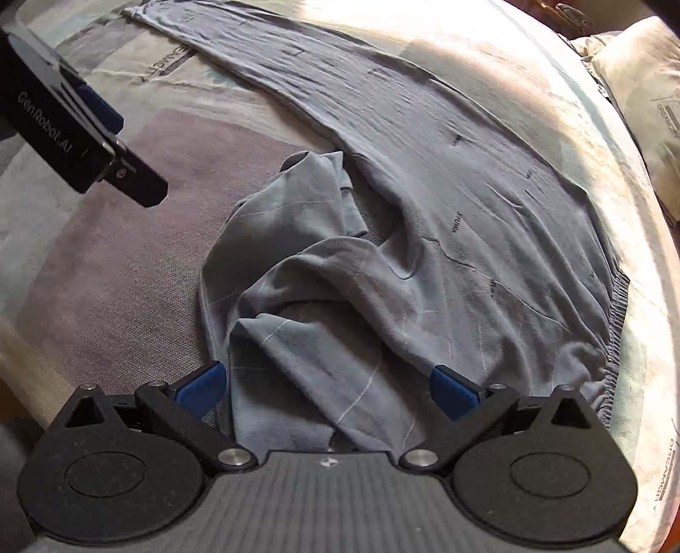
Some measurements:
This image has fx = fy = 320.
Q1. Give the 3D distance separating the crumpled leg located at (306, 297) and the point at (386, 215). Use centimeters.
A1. Somewhere around 9.8 cm.

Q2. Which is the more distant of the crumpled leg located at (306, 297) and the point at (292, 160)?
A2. The more distant is the point at (292, 160).

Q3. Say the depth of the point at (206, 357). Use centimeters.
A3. Maybe 16.9 cm.

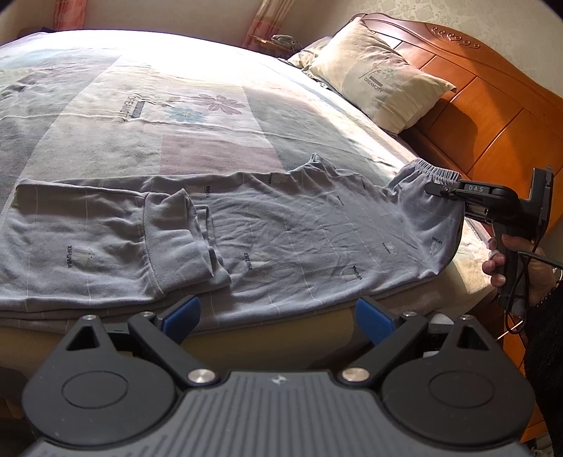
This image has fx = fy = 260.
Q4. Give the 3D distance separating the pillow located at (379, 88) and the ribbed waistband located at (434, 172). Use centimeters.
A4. Somewhere around 72.6 cm.

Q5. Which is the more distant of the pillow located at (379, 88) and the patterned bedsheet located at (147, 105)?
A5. The more distant is the pillow.

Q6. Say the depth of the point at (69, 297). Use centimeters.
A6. Maybe 13.2 cm.

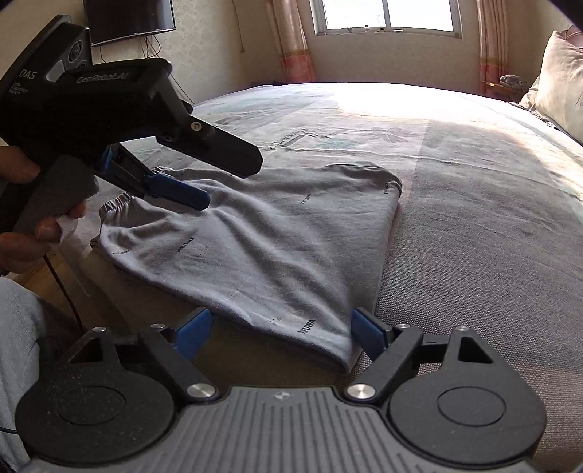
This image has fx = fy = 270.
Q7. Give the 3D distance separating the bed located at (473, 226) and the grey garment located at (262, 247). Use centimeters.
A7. Somewhere around 19.0 cm.

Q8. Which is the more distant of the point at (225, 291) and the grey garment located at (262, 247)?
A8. The more distant is the grey garment located at (262, 247).

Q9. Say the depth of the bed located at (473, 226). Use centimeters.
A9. Maybe 20.2 cm.

